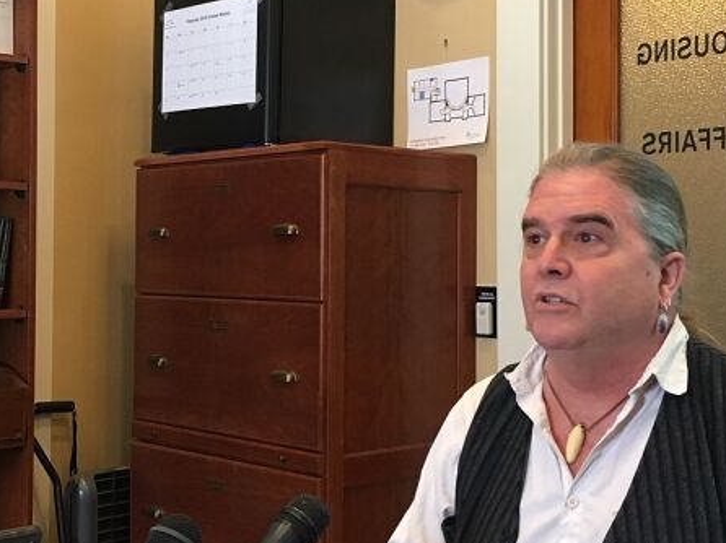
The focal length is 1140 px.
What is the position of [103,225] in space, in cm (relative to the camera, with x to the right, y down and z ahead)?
(-82, -15, 357)

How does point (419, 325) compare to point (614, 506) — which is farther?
point (419, 325)

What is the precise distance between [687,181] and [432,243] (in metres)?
0.64

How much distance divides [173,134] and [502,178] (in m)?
0.93

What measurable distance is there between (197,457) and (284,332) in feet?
1.58

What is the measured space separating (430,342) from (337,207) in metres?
0.47

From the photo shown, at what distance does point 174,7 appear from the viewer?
10.4 ft

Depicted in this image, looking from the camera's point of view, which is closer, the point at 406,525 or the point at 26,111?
the point at 406,525

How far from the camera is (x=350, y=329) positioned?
271 centimetres

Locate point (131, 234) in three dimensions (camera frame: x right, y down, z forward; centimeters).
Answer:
(-75, -12, 363)

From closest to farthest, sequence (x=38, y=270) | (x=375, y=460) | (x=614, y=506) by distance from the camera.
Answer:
(x=614, y=506) → (x=375, y=460) → (x=38, y=270)

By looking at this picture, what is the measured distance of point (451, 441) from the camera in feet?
5.81

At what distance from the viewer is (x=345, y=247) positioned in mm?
2695

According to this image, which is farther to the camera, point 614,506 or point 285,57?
point 285,57

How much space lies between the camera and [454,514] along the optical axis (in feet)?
5.68

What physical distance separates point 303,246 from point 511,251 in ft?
1.84

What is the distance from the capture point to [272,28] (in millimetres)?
2883

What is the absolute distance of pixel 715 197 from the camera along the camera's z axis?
8.68 ft

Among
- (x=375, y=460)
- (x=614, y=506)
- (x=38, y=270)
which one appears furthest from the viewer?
(x=38, y=270)

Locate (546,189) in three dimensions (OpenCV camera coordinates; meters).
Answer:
(0.28, -0.13, 1.74)

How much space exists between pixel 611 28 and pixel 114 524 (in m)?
2.05

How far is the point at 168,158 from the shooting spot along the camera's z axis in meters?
3.09

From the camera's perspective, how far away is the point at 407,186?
2.87 meters
